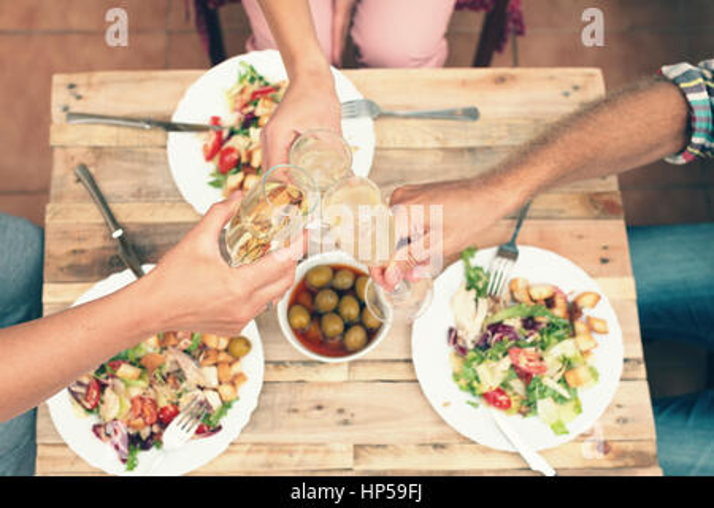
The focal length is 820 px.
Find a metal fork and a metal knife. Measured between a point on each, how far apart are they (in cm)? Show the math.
Metal fork: at (427, 115), depth ≈ 106.0 cm
Metal knife: at (135, 123), depth ≈ 104.4 cm
Difference across the image ≈ 37.4 cm
Depth difference = 106.0 - 104.4 = 1.6 cm
Distance = √(difference across the image² + depth difference²) = √(37.4² + 1.6²) = 37.4 cm
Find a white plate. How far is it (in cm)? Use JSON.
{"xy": [178, 457], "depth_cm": 95.1}
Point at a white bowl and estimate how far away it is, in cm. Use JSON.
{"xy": [286, 299], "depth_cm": 98.7}
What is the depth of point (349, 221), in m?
0.998
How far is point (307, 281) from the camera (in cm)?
99.8
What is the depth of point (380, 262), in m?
0.969
